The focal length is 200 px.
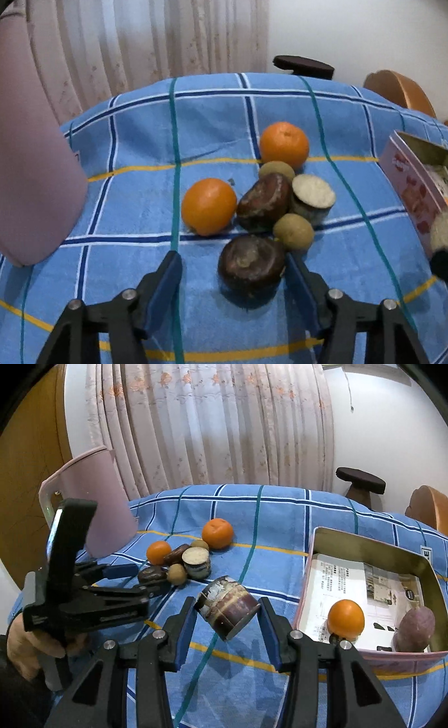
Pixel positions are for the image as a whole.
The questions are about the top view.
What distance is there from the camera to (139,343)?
49 mm

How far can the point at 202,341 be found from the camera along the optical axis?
0.273 ft

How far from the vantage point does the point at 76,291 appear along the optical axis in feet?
0.326

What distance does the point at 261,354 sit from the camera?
0.076 metres

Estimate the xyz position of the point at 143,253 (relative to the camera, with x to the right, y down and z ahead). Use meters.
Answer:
(-0.056, 0.048, 0.123)

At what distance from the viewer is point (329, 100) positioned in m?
0.199

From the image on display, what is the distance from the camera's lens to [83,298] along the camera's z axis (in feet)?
0.315

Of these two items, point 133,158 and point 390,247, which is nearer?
point 390,247

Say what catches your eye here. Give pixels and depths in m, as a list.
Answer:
- checked blue cloth [140,209]: 0.153 m

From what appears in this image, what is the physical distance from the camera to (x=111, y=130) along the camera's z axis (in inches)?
7.88

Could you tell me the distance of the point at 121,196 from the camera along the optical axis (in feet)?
0.538

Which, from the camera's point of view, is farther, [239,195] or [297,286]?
[239,195]

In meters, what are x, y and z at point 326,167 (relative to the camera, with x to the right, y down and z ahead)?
(0.104, -0.017, 0.184)

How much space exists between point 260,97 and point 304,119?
54 millimetres

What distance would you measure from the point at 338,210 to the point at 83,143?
0.289 m

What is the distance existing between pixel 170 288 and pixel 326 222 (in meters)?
0.121

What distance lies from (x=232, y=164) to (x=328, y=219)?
0.098 metres

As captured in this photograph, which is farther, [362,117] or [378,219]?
[362,117]
